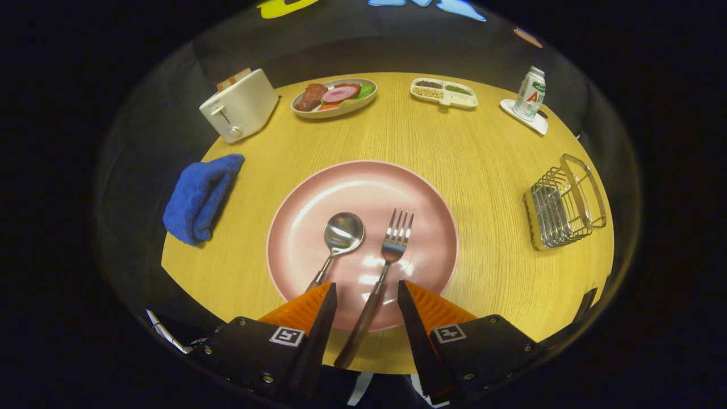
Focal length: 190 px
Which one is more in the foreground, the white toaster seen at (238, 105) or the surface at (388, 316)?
surface at (388, 316)
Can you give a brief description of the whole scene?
A gripper with orange fingers reaches over a wooden table, where a spoon and a fork rest on a large pink plate. Around the plate are a white toaster, a blue cloth, a dish of food, a divided tray, a small bottle and a wire basket. The edges of the view fade to black.
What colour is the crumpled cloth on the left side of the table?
The cloth is blue.
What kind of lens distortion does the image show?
Wide-angle fisheye distortion
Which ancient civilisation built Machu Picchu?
The Inca
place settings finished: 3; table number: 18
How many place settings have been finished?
3 place settings have been finished.
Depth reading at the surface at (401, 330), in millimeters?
147
